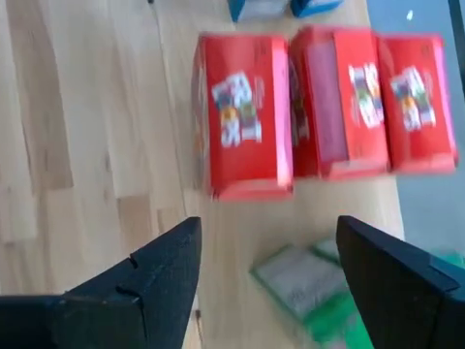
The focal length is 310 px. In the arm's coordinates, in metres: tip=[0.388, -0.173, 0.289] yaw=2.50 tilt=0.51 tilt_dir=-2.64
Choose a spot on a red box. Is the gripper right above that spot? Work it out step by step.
Red box: at (240, 72)
Going straight down, the gripper lands at: (214, 216)
Gap right in the picture: about -0.009 m, after correcting for the viewing angle (in raw pixels, the point is right of the landing spot)
Gap up in the picture: about 0.063 m
Picture right, in the arm's axes = (cos(yaw), sin(yaw)) = (cos(2.50), sin(2.50)) = (-0.801, 0.598)
Picture up, in the arm's axes = (-sin(yaw), cos(yaw)) = (-0.598, -0.801)
Move = gap right * picture right + gap up * picture up = -0.009 * (-0.801, 0.598) + 0.063 * (-0.598, -0.801) = (-0.030, -0.056) m
New position = tip + move = (0.388, -0.173) + (-0.030, -0.056) = (0.358, -0.229) m
Distance to move = sqrt((-0.030)^2 + (-0.056)^2) = 0.064 m
Lined up (within 0.02 m)? 0.064 >= 0.02, so no
